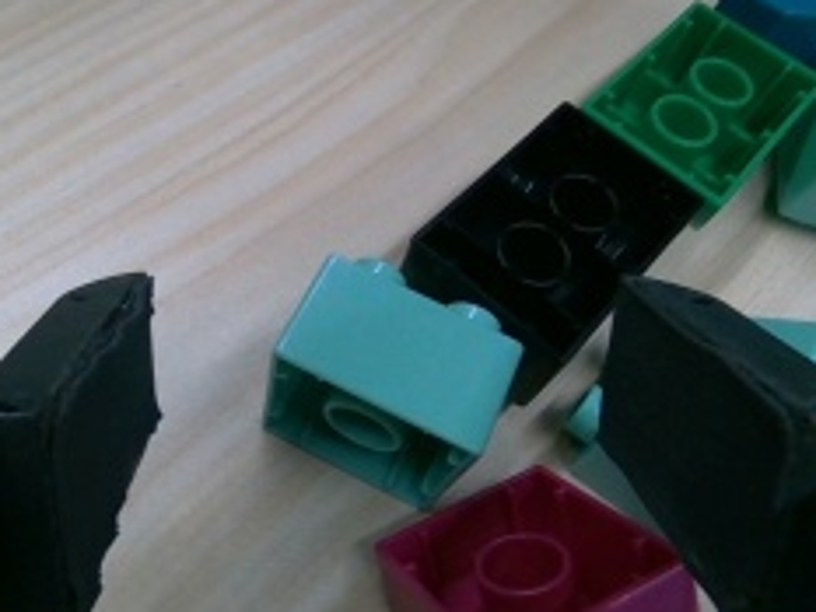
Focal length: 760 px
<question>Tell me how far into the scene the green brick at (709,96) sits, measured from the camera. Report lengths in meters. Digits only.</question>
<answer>0.152</answer>
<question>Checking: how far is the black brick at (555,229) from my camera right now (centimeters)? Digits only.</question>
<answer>13.4</answer>
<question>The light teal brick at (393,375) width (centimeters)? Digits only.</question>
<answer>3.1</answer>
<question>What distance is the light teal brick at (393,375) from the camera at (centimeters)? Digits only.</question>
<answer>10.4</answer>
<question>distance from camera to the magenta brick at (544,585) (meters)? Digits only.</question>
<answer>0.108</answer>
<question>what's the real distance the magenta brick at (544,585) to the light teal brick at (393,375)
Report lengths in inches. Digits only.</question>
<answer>1.5</answer>
